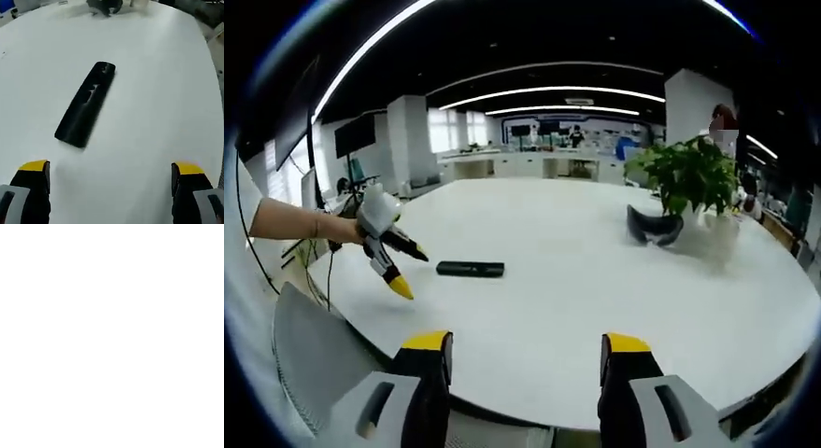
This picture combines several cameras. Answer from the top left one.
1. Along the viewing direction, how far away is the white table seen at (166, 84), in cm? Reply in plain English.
The scene depth at the white table seen at (166, 84) is 23 cm.
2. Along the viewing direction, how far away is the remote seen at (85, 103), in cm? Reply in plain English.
The scene depth at the remote seen at (85, 103) is 18 cm.
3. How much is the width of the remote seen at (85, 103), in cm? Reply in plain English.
To fit around the remote seen at (85, 103), the fingers should spread 4 cm.
